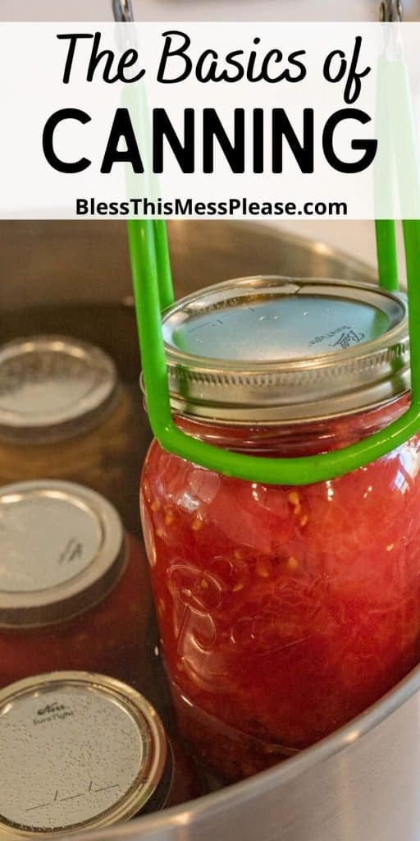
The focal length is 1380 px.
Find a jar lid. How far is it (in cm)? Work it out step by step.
Pixel: (285, 349)
Edge pixels: (166, 356), (407, 342)
Size in pixels = √((407 − 166)² + (356 − 342)²) = 241 px
Physical size ≈ 7.2 cm
Depth = focal length × physical size / size in pixels = 1380 × 7.2 / 241 = 41.2 cm
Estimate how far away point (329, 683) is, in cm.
42.6
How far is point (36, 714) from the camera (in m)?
0.465
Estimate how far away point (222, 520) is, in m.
0.414
